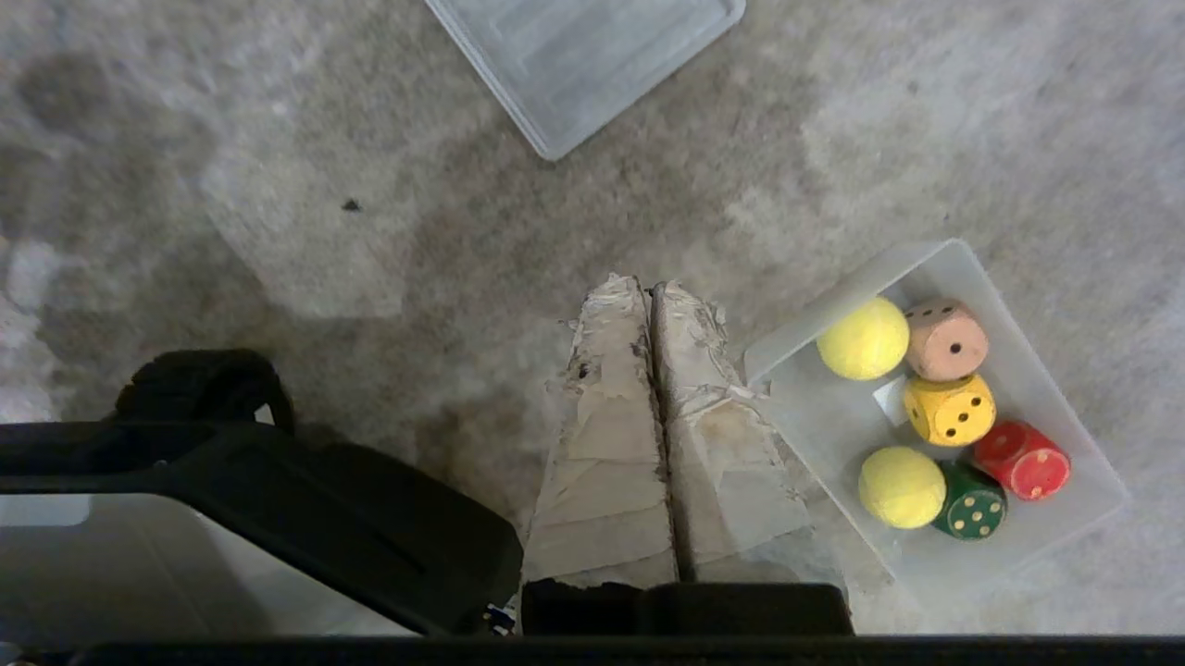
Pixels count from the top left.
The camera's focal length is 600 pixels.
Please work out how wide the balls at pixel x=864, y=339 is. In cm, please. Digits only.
6
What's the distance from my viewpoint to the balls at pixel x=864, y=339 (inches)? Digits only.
17
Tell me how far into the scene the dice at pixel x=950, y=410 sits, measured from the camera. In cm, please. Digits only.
44
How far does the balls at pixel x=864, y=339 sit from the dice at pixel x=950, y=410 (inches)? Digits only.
4
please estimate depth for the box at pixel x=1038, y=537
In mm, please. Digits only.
460
